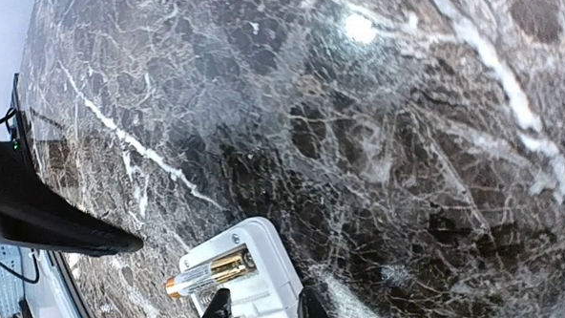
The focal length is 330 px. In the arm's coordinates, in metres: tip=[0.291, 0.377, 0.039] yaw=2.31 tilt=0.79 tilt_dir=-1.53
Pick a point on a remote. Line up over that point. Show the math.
Remote: pixel (258, 274)
Where the gripper would land: (287, 287)
Error right in the picture: about -0.014 m
Error up in the picture: about 0.001 m
Picture right, in the arm's axes = (cos(yaw), sin(yaw)) = (cos(2.31), sin(2.31)) = (-0.674, 0.739)
Picture up, in the arm's axes = (-sin(yaw), cos(yaw)) = (-0.739, -0.674)
Move = error right * picture right + error up * picture up = -0.014 * (-0.674, 0.739) + 0.001 * (-0.739, -0.674) = (0.009, -0.011) m
Target = tip + move = (0.291, 0.377) + (0.009, -0.011) = (0.300, 0.366) m
Length of the move = sqrt(0.009^2 + (-0.011)^2) = 0.014 m
Lined up already (within 0.02 m)? 0.014 < 0.02, so yes
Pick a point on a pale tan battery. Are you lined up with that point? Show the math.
Pale tan battery: pixel (210, 274)
Where the gripper would land: (287, 287)
Error right in the picture: about -0.032 m
Error up in the picture: about -0.002 m
Picture right, in the arm's axes = (cos(yaw), sin(yaw)) = (cos(2.31), sin(2.31)) = (-0.674, 0.739)
Picture up, in the arm's axes = (-sin(yaw), cos(yaw)) = (-0.739, -0.674)
Move = error right * picture right + error up * picture up = -0.032 * (-0.674, 0.739) + (-0.002) * (-0.739, -0.674) = (0.023, -0.022) m
Target = tip + move = (0.291, 0.377) + (0.023, -0.022) = (0.314, 0.355) m
Length of the move = sqrt(0.023^2 + (-0.022)^2) = 0.032 m
Lined up (within 0.02 m)? 0.032 >= 0.02, so no
